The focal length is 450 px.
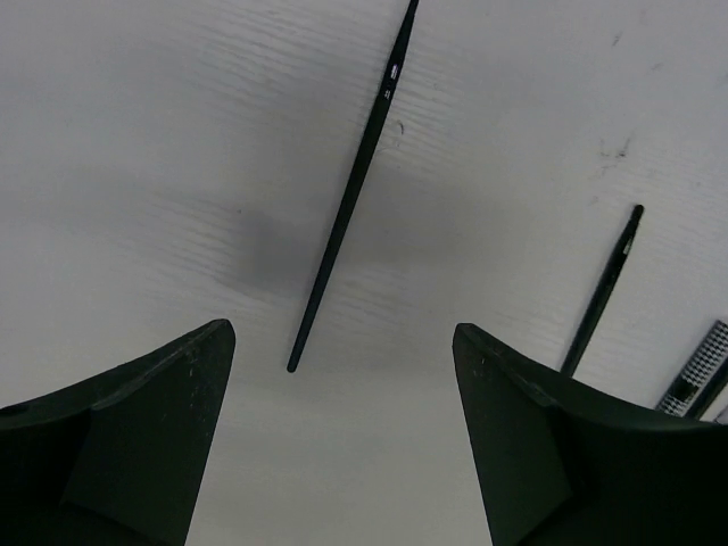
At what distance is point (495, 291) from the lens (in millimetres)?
209

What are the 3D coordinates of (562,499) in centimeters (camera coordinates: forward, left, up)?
(7.0, -3.2, -3.5)

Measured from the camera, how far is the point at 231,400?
21.7cm

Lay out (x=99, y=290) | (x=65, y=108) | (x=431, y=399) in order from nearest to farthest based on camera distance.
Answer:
1. (x=65, y=108)
2. (x=99, y=290)
3. (x=431, y=399)

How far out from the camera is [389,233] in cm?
19.5

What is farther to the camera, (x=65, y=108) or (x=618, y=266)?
(x=618, y=266)

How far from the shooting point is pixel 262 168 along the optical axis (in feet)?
0.592

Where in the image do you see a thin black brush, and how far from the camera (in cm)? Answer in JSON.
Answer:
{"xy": [345, 205], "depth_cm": 18.8}

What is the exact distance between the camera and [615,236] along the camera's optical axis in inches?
8.06

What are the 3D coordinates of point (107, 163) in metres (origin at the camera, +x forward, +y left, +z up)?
(0.175, 0.100, 0.046)

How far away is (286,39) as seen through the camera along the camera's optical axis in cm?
16.5

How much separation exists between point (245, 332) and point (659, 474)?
177 millimetres

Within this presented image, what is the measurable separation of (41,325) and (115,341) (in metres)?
0.032

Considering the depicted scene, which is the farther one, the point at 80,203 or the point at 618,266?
the point at 618,266

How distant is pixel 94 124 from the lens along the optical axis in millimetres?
169

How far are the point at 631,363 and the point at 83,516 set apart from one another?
24.6cm

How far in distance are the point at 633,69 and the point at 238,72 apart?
0.159 metres

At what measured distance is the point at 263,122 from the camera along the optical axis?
17.5 cm
